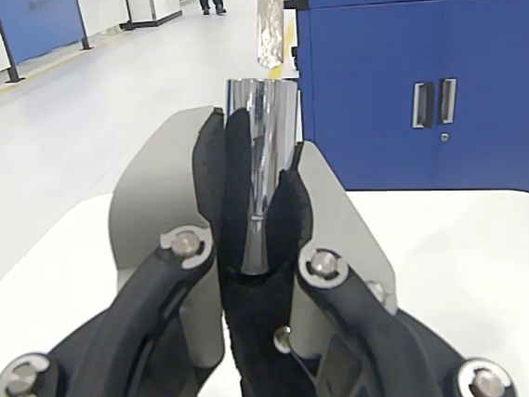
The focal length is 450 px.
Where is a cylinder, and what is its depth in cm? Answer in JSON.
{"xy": [268, 102], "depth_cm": 10.8}
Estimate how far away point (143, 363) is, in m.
0.07
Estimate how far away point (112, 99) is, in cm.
326.8
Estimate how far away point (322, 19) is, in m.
1.00
